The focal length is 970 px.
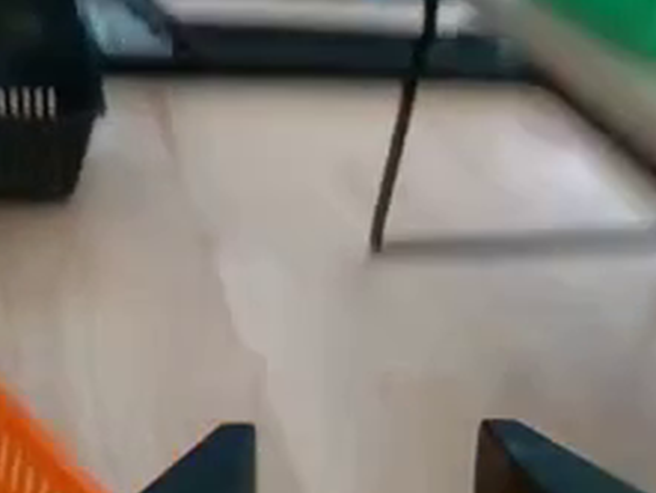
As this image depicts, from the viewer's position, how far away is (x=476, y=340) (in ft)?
1.399

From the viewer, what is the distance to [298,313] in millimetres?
423

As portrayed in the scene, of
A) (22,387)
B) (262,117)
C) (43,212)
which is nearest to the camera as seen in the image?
(22,387)

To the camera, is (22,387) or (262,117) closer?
(22,387)

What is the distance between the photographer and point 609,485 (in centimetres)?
8.6

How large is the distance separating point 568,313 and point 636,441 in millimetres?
87

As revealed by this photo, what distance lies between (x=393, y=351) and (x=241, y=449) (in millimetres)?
320

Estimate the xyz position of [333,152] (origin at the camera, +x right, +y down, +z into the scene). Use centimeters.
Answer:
(0.2, -5.4, 56.6)

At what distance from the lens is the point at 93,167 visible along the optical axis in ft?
1.661

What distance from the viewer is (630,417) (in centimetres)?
39.6

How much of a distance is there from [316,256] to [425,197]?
9.9cm

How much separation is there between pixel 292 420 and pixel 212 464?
277 mm

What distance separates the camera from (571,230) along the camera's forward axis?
0.527m

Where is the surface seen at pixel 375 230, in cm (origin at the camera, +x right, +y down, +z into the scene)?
(2.2, -0.7, 47.3)

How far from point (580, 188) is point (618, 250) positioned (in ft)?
0.235

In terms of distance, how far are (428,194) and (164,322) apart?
0.645ft

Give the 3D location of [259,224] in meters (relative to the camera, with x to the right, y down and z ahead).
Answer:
(-0.035, -0.011, 0.483)

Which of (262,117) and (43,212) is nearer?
(43,212)

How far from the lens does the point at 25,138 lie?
44.0 centimetres

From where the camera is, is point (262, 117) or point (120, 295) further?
point (262, 117)

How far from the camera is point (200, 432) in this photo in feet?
1.142

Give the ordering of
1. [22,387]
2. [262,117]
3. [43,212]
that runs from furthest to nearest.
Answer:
[262,117]
[43,212]
[22,387]

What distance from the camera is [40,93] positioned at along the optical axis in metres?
0.512
